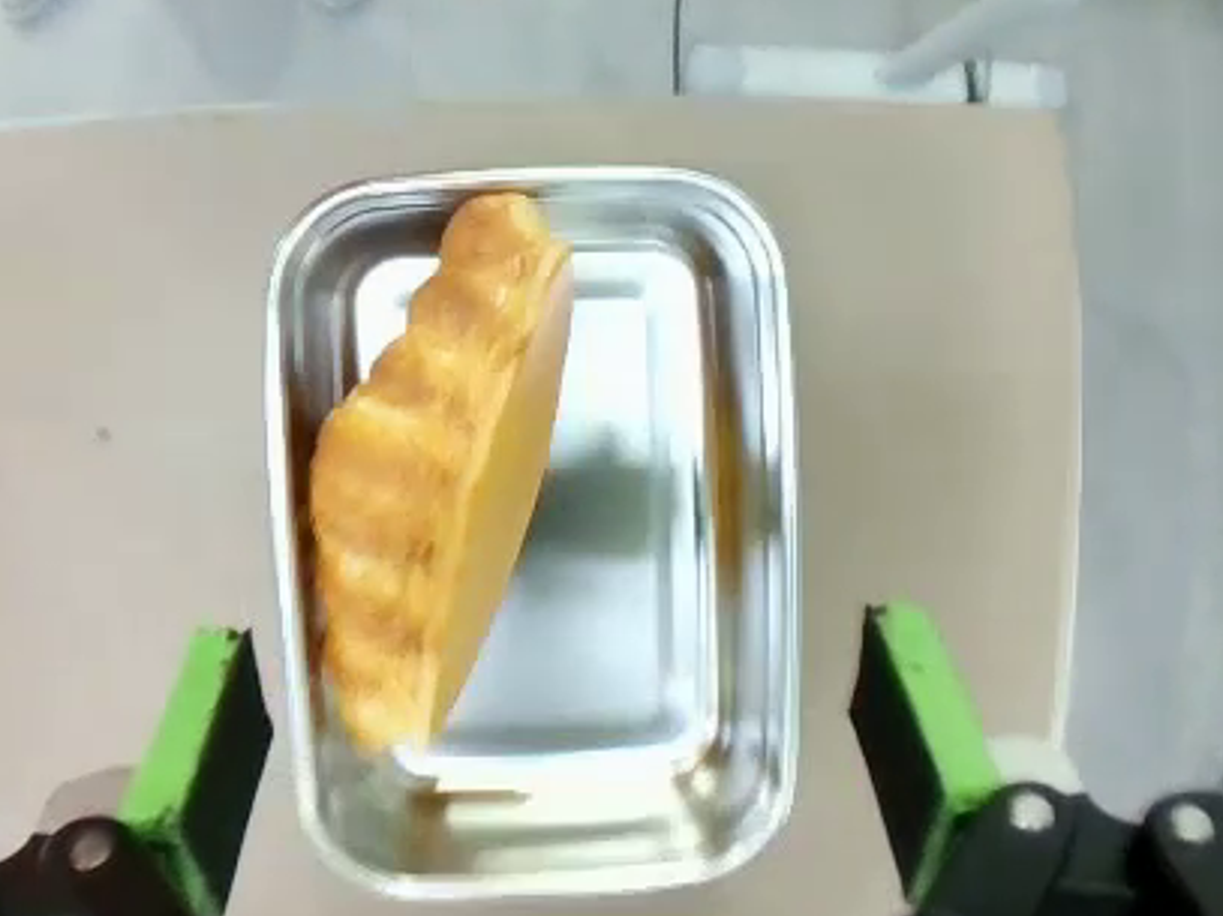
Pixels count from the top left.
1. The steel container at pixel (743, 509) narrower than 9.4 centimeters? Answer yes or no.
No.
2. To reach the bread, does the steel container at pixel (743, 509) need to go left or right, judging by the image?
Left.
3. Is the bread over 2.4 centimeters across? Answer yes or no.
Yes.
